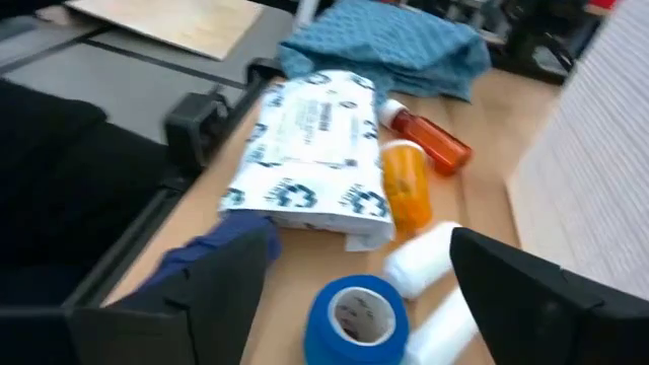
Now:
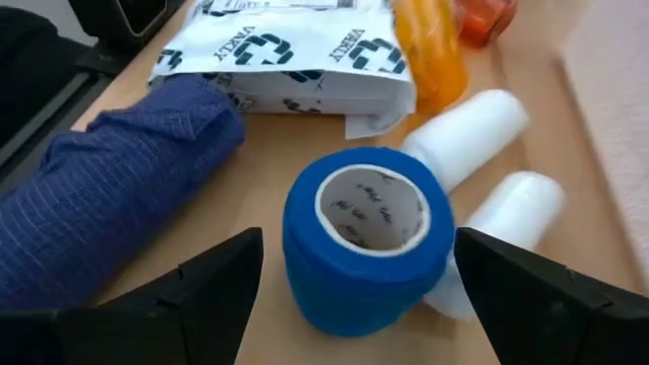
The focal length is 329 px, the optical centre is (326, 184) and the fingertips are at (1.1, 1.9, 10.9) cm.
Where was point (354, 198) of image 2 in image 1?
[351, 304]
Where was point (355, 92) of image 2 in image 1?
[354, 224]
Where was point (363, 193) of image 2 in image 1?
[357, 301]
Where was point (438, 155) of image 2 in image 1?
[408, 271]
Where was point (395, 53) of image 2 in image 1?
[381, 201]
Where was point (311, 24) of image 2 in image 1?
[328, 179]
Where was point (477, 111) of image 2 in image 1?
[438, 238]
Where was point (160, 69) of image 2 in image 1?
[227, 202]
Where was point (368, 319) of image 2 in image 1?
out of view
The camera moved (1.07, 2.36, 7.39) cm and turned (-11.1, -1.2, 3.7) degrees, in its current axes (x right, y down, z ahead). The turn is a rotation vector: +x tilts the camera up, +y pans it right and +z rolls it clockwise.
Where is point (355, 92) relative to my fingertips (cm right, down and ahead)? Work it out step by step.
Same point in image 1: (354, 224)
Lens distortion: small
Corrected for the turn = (354, 224) rotated by (11.1, 1.2, -3.7) degrees = (361, 158)
Disparity in y = 158 - 92 = 66 px
Pixels from centre = 158 - 184 = -26 px
Depth = (focal length * move down - pixels from centre * move ahead) / disparity = (329 * 2.36 - (-26) * 7.39) / 66 = (776.44 - (-192.14)) / 66 = 968.58 / 66 = 14.7 cm
Right of the camera = (x - centre x) * depth / focal length = (355 - 326) * 14.7 / 329 = 1.3 cm
Down from the camera = (y - centre y) * depth / focal length = (92 - 184) * 14.7 / 329 = -4.1 cm
Offset = (right, down, depth) - fingertips = (1.3, -4.1, 14.7) - (1.1, 1.9, 10.9) = (0.2, -6.0, 3.8) cm
Is that point where the fingertips would close? no
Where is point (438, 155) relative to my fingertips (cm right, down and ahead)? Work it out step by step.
Same point in image 1: (408, 271)
Lens distortion: small
Corrected for the turn = (408, 271) rotated by (11.1, 1.2, -3.7) degrees = (416, 200)
Disparity in y = 200 - 155 = 45 px
Pixels from centre = 200 - 184 = 16 px
Depth = (focal length * move down - pixels from centre * move ahead) / disparity = (329 * 2.36 - 16 * 7.39) / 45 = (776.44 - 118.24) / 45 = 658.2 / 45 = 14.6 cm
Right of the camera = (x - centre x) * depth / focal length = (438 - 326) * 14.6 / 329 = 5.0 cm
Down from the camera = (y - centre y) * depth / focal length = (155 - 184) * 14.6 / 329 = -1.3 cm
Offset = (right, down, depth) - fingertips = (5.0, -1.3, 14.6) - (1.1, 1.9, 10.9) = (3.9, -3.2, 3.7) cm
Is that point where the fingertips would close? no
